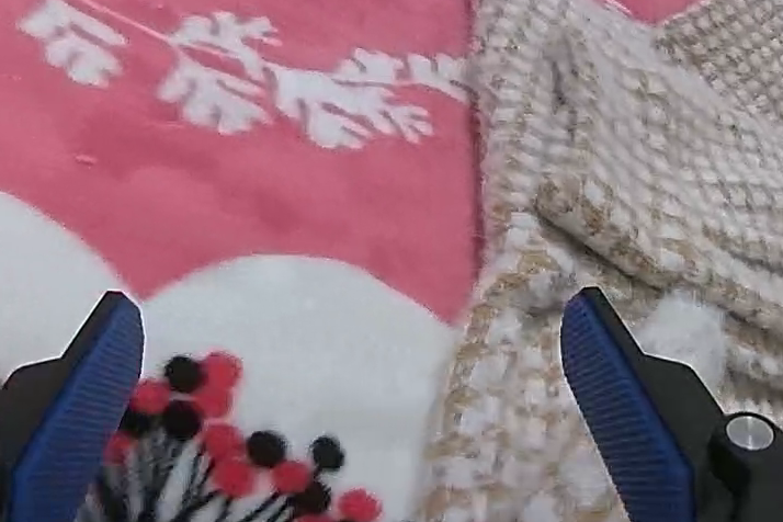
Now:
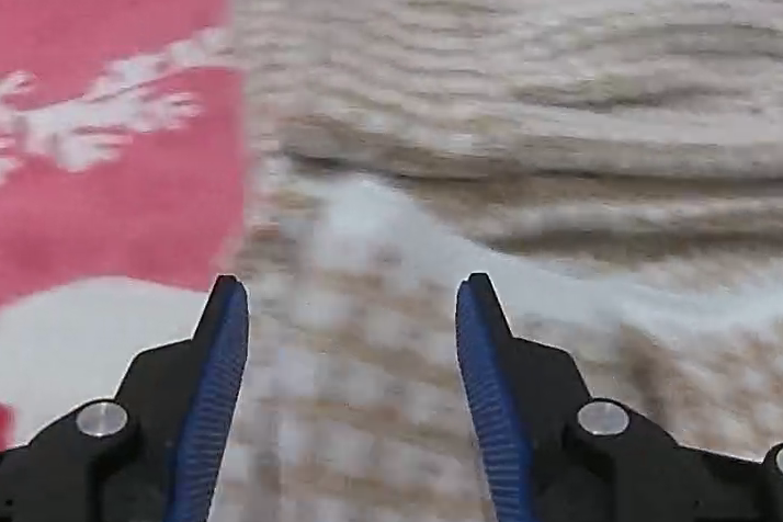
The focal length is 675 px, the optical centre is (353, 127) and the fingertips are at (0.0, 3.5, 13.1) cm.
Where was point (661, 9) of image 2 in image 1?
out of view
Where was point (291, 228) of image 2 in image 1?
[535, 283]
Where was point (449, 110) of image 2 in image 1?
[659, 226]
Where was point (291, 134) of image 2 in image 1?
[551, 200]
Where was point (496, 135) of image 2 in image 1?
[693, 262]
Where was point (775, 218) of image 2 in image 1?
out of view
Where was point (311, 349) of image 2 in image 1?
[526, 392]
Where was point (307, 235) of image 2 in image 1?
[546, 295]
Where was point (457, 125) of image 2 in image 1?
[665, 242]
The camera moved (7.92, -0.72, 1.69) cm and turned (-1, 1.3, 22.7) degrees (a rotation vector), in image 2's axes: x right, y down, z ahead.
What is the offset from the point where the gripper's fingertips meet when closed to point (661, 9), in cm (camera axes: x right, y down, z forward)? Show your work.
In image 1: out of view, so can't triangulate
Depth by eye ≈ 25.7 cm
Right of the camera ≈ 12.8 cm
Down from the camera ≈ -4.9 cm
Offset = (right, down, depth) - fingertips = (12.8, -4.9, 25.7) - (0.0, 3.5, 13.1) = (12.8, -8.4, 12.6) cm
Is that point where the fingertips would close? no
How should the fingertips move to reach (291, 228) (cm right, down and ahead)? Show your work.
In image 1: (535, 283)
Lens distortion: small
With the camera's turn undone = (535, 283) rotated by (1, -1.3, -22.7) degrees = (562, 192)
Shift in x = 562 - 291 = 271 px
Pixels from centre = 562 - 353 = 209 px
Depth = (focal length · move right - pixels from centre · move ahead) / shift = (675 · 7.92 - 209 · 1.69) / 271 = (5346 - 353.21) / 271 = 4992.79 / 271 = 18.4 cm
Right of the camera = (x - centre x) · depth / focal length = (291 - 353) · 18.4 / 675 = -1.7 cm
Down from the camera = (y - centre y) · depth / focal length = (228 - 127) · 18.4 / 675 = 2.8 cm
Offset = (right, down, depth) - fingertips = (-1.7, 2.8, 18.4) - (0.0, 3.5, 13.1) = (-1.7, -0.7, 5.3) cm
Is that point where the fingertips would close? no
